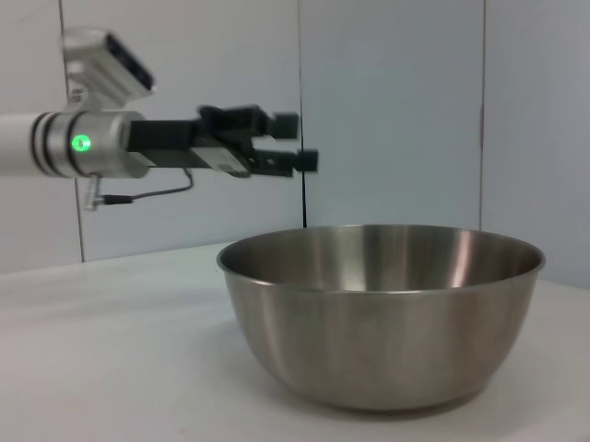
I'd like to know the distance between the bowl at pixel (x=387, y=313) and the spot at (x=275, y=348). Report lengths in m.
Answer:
0.086 m.
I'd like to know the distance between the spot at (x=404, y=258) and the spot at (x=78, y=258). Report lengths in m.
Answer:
0.557 m.
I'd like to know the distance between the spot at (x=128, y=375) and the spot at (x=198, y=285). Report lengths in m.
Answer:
0.251 m.
